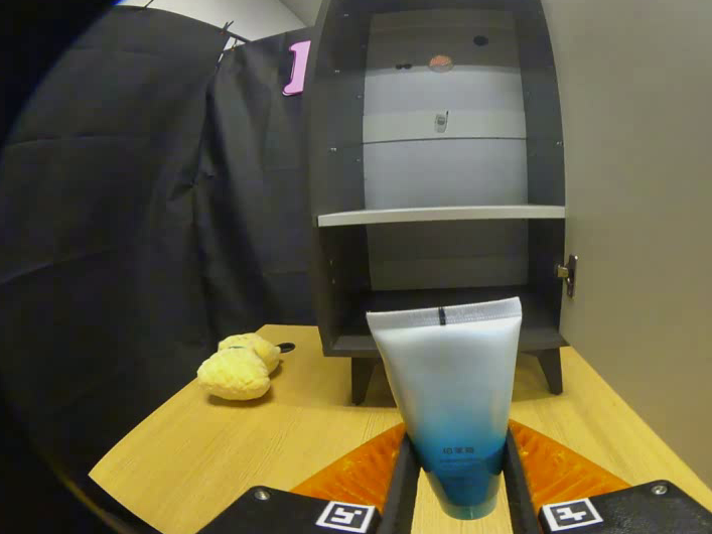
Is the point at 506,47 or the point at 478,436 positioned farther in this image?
the point at 506,47

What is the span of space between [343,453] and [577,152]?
1.777 ft

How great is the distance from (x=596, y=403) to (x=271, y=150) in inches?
46.18

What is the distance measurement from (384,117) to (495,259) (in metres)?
0.42

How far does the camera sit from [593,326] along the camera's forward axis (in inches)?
11.32

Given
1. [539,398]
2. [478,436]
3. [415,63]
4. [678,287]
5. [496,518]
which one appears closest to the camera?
[478,436]

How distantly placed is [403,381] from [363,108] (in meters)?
0.69

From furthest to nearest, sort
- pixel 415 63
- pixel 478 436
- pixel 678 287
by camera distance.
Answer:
pixel 415 63, pixel 678 287, pixel 478 436

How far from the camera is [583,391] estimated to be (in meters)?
0.40

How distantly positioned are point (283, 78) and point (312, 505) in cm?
138.3

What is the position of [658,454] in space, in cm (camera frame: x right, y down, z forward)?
(34.5, 27.8, 21.1)

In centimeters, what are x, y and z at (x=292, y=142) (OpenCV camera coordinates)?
(-24.3, -47.1, 104.2)

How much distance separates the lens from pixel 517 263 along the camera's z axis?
601 millimetres

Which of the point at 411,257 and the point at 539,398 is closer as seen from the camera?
the point at 539,398

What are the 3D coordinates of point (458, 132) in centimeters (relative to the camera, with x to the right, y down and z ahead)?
(18.9, -31.9, 60.2)

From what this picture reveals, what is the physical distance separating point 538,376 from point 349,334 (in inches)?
13.28

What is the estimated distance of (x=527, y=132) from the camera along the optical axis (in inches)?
21.85

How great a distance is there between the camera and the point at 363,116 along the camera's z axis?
642 mm

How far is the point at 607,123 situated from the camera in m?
0.24

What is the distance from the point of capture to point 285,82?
3.507ft

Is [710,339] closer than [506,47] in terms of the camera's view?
Yes

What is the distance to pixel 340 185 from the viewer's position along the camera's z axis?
0.54 meters

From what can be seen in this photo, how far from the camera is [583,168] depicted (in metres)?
0.30
